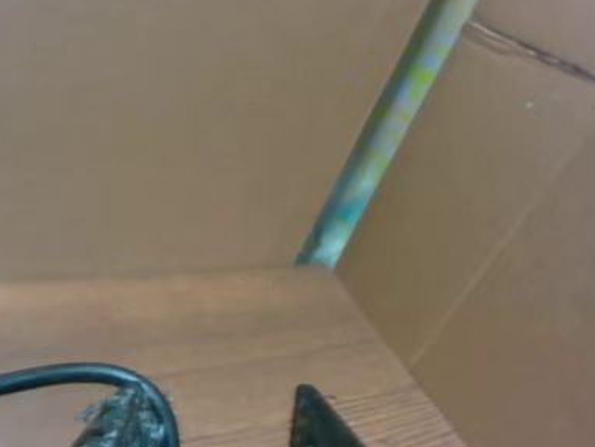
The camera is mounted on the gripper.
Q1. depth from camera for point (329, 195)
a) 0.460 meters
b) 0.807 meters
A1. b

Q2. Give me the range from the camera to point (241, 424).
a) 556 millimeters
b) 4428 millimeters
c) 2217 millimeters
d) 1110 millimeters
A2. a

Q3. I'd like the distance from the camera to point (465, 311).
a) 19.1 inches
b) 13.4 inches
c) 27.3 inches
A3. c

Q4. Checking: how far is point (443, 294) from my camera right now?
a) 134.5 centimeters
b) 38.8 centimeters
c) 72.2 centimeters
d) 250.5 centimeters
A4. c

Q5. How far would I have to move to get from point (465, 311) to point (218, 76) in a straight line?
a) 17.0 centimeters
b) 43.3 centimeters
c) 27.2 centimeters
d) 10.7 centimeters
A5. b

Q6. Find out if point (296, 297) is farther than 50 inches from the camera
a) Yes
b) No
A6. b

